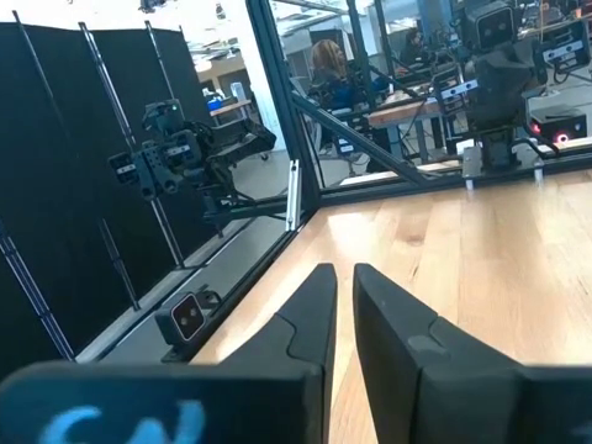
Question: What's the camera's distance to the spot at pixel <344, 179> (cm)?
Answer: I'd say 87.0 cm.

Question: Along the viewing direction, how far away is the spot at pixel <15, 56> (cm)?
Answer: Roughly 190.9 cm.

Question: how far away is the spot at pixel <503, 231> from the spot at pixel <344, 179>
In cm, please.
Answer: 40.9 cm

